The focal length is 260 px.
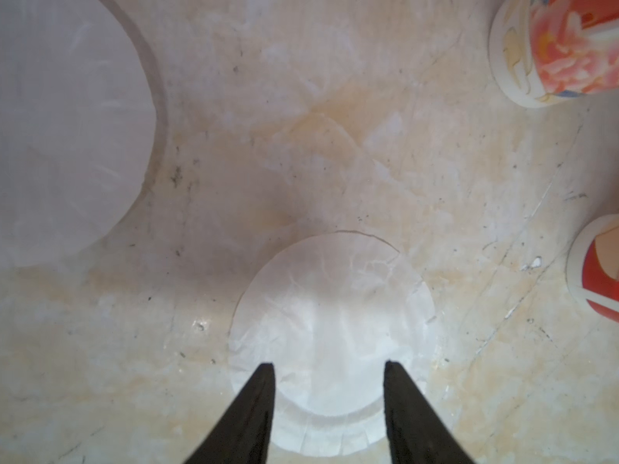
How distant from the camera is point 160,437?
146mm

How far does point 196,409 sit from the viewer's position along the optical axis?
0.479 ft

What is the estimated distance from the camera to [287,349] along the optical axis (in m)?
0.146

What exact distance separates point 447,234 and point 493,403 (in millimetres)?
111

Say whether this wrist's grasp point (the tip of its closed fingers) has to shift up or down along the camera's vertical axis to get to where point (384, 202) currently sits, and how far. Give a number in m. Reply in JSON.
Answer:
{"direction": "up", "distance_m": 0.065}

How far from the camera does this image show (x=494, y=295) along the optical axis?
0.152 metres

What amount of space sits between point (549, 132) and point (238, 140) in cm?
17.6

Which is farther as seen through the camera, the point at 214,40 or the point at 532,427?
the point at 532,427

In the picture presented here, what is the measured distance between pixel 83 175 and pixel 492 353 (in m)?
0.239

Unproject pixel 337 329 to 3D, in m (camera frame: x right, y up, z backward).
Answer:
(0.016, -0.051, -0.146)

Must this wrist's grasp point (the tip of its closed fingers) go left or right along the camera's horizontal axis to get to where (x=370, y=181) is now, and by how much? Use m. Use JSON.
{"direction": "right", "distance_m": 0.026}

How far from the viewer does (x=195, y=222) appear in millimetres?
134

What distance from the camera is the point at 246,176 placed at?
133 mm

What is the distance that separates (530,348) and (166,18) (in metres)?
0.264

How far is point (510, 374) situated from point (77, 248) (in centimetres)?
25.1

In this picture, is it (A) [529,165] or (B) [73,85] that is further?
(A) [529,165]

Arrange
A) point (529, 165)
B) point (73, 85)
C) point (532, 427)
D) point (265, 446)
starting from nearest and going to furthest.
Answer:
point (265, 446)
point (73, 85)
point (529, 165)
point (532, 427)

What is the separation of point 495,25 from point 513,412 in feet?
0.720

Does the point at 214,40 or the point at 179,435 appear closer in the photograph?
the point at 214,40

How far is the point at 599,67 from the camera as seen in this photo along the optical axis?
93mm

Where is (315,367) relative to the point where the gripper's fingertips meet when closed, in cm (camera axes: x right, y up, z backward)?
(-0.3, -2.2, -5.3)

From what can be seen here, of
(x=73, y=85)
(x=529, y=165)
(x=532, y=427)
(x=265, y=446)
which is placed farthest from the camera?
(x=532, y=427)

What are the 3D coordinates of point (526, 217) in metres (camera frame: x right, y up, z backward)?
(0.130, 0.008, -0.147)

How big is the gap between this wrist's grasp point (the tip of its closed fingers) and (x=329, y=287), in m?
0.052

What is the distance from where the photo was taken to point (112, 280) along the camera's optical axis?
13.4 centimetres

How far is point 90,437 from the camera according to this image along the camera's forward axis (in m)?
0.143

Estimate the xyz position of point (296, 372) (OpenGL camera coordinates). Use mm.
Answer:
(-6, -74, -148)
